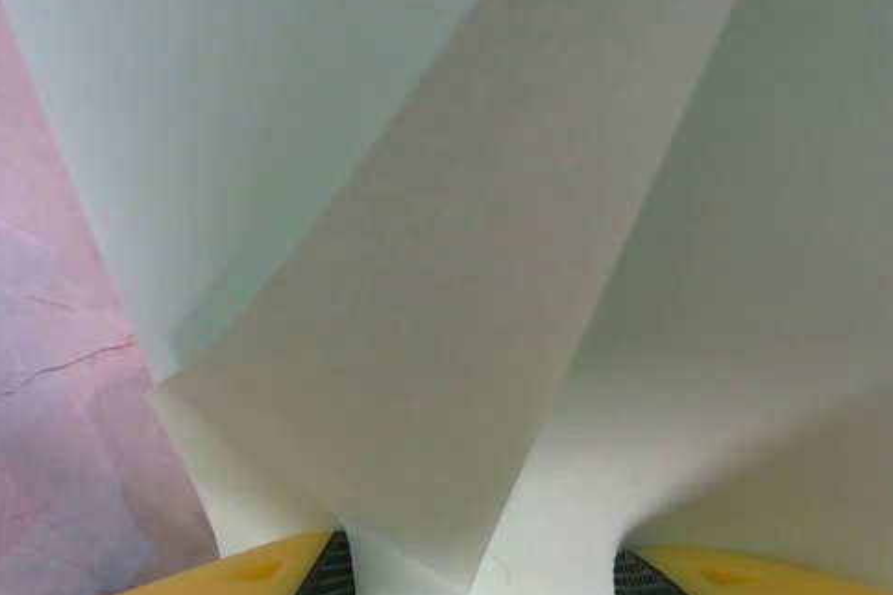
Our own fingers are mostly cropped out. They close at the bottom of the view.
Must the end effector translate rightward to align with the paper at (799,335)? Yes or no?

Yes.

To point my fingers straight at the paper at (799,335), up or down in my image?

up

